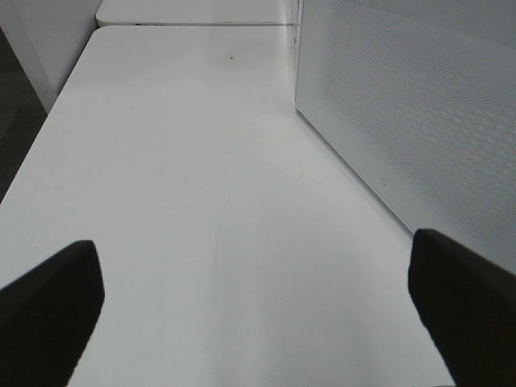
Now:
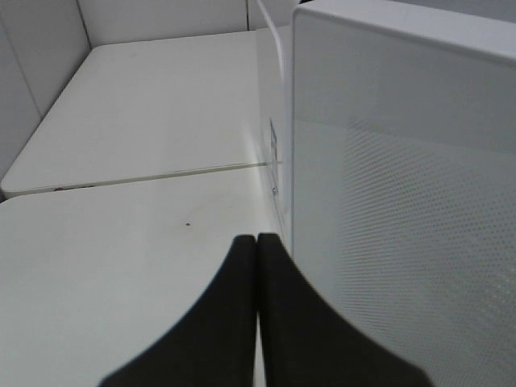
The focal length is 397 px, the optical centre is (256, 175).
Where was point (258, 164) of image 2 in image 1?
[287, 24]
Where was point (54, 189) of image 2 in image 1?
[135, 24]
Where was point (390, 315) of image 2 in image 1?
[342, 94]
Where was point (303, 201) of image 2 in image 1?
[307, 29]
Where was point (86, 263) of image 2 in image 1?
[163, 72]
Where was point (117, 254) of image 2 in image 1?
[182, 70]
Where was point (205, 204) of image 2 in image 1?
[244, 47]
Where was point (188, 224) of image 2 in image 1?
[231, 58]
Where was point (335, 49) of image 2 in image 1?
out of view
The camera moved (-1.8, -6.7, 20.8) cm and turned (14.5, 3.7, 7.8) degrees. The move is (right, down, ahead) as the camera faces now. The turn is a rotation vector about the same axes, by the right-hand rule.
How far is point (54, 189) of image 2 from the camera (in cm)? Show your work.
Same point in image 1: (135, 24)
Lens distortion: small
Without the rotation = (135, 24) rotated by (-14.5, -3.7, -7.8) degrees = (102, 147)
Shift in x = 102 - 54 = 48 px
Pixels from centre = 102 - 256 = -154 px
Depth = (focal length * move right - pixels from centre * move ahead) / shift = (397 * (-1.8) - (-154) * 20.8) / 48 = (-714.6 - (-3203.2)) / 48 = 2488.6 / 48 = 51.8 cm
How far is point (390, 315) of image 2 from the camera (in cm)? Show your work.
Same point in image 1: (342, 94)
Lens distortion: small
Without the rotation = (342, 94) rotated by (-14.5, -3.7, -7.8) degrees = (309, 187)
Shift in y = 187 - 315 = -128 px
Pixels from centre = 187 - 175 = 12 px
Depth = (focal length * move down - pixels from centre * move ahead) / shift = (397 * (-6.7) - 12 * 20.8) / (-128) = (-2659.9 - 249.6) / (-128) = -2909.5 / (-128) = 22.7 cm
